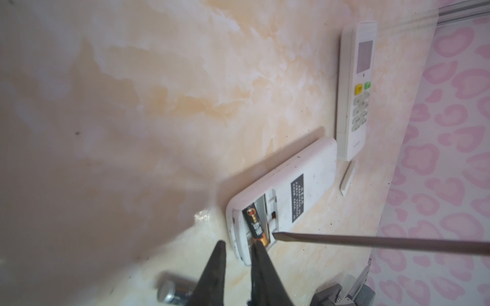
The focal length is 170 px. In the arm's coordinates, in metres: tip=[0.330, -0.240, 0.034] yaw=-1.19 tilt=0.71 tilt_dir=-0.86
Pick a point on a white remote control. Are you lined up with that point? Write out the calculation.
White remote control: at (358, 40)
Going straight down, the gripper lands at: (212, 227)
Offset right in the image ≈ 0.145 m
Offset up in the image ≈ 0.127 m
Image right, in the arm's axes = (cos(yaw), sin(yaw)) = (cos(-1.19), sin(-1.19)) = (0.372, -0.928)
Image up, in the arm's axes = (-sin(yaw), cos(yaw)) = (0.928, 0.372)
Move = offset right × image right + offset up × image up = 0.145 × (0.372, -0.928) + 0.127 × (0.928, 0.372) = (0.172, -0.087) m
New position = tip + move = (0.330, -0.240) + (0.172, -0.087) = (0.502, -0.327) m
Length of the move = √(0.172² + (-0.087)²) = 0.193 m
Lined up (within 0.02 m)? 0.193 ≥ 0.02, so no
